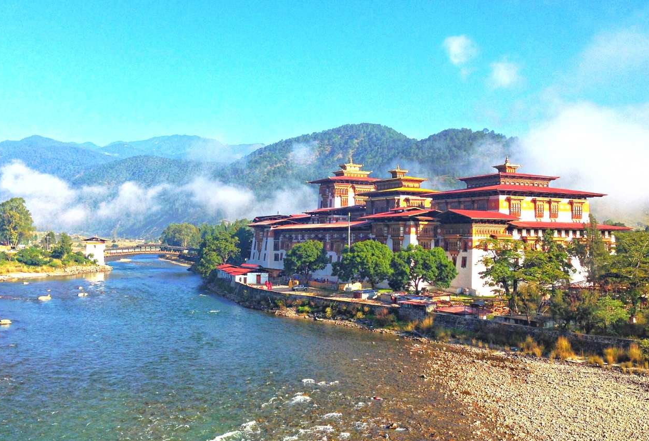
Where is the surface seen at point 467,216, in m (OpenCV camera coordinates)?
(18.77, -0.46, 74.96)

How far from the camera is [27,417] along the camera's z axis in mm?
37244

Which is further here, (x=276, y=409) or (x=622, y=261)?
(x=622, y=261)

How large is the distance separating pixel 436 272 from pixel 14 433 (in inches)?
2009

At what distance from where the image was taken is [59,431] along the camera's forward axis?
3502 cm

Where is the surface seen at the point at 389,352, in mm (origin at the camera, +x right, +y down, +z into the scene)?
(6177, 12608, 54539)

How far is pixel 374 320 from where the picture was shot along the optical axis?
67250 mm

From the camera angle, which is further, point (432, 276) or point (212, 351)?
point (432, 276)

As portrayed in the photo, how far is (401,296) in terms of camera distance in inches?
2796

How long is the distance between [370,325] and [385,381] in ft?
71.4

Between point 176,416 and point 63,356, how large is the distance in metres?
21.0

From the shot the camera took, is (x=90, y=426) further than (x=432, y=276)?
No

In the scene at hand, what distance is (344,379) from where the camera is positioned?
1796 inches

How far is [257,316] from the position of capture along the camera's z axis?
76.5 meters

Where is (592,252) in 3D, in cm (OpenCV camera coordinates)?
(3145, 374, 6705)

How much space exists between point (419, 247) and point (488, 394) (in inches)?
1426

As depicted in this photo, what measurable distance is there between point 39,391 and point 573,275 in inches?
2579

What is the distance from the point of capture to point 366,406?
39.4m

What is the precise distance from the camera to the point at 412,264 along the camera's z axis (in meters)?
75.2

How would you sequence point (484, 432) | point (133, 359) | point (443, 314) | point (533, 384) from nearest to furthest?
point (484, 432) → point (533, 384) → point (133, 359) → point (443, 314)

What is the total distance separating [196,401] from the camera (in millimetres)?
40600

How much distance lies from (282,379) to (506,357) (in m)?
20.8

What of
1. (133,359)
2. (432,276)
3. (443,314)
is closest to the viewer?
(133,359)
